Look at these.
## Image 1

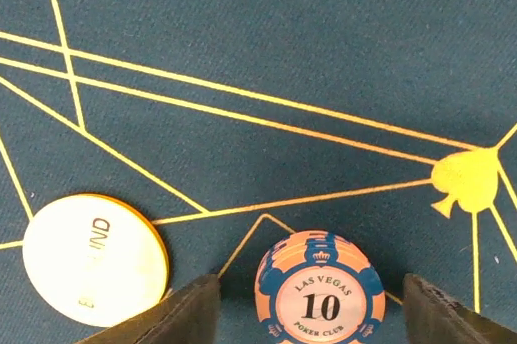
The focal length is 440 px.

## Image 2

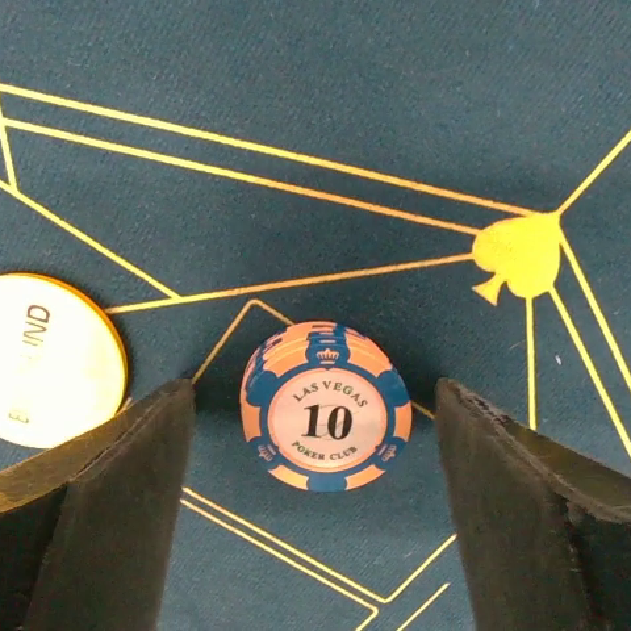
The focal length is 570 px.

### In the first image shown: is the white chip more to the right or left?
Left.

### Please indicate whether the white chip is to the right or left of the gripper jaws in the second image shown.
Left.

